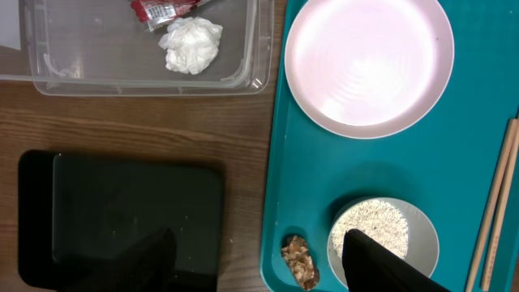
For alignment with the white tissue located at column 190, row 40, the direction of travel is left.
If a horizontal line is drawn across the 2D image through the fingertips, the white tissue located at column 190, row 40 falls above it.
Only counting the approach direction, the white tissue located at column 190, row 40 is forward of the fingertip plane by 9.9 inches.
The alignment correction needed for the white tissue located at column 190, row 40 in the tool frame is 3.1 inches to the left and 1.9 inches up.
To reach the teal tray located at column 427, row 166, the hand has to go right.
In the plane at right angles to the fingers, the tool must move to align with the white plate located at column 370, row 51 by 5.2 inches to the right and 1.4 inches up.
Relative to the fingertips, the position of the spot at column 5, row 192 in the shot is higher.
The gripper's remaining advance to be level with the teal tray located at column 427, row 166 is 8.2 inches.
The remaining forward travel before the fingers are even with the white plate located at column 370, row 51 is 10.4 inches.
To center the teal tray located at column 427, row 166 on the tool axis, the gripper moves 8.2 inches to the right and 3.6 inches down.
